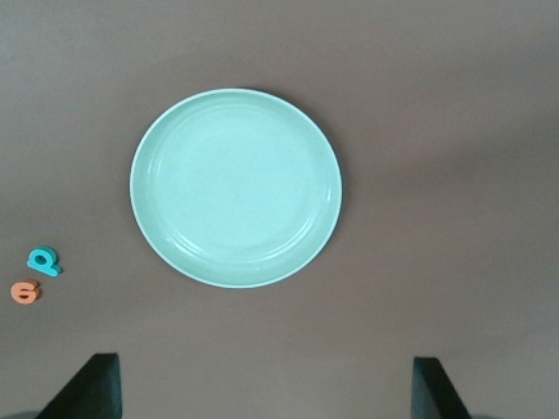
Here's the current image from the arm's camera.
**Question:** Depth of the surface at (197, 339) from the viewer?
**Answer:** 55.7 cm

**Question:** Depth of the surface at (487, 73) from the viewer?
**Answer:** 44.9 cm

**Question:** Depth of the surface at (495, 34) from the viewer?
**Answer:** 43.7 cm

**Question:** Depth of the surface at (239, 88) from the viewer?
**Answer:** 45.9 cm

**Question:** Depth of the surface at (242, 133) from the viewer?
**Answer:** 46.9 cm

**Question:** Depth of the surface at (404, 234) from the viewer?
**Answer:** 50.8 cm

